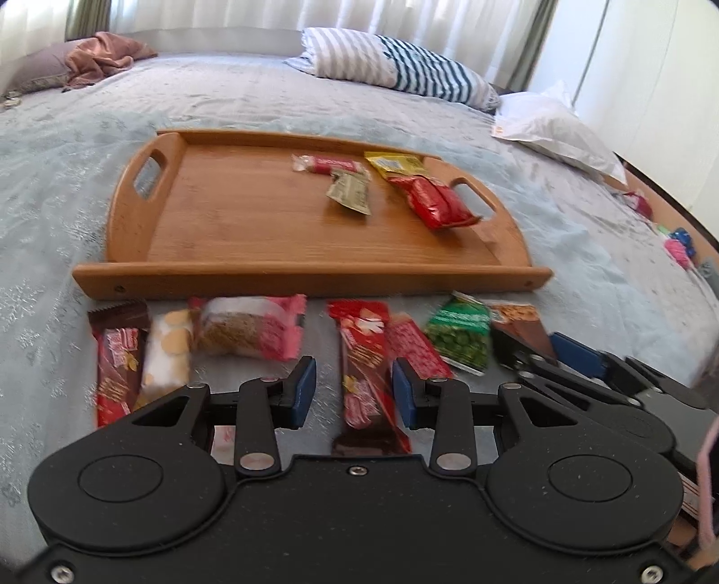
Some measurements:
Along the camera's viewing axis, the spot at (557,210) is 0.523 m out.
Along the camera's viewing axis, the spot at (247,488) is 0.051 m out.
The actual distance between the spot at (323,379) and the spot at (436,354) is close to 0.064 m.
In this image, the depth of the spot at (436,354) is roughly 0.182 m.
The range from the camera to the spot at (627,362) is 0.172 m.
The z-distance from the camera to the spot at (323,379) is 0.169 m.
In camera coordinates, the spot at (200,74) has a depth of 0.746 m.
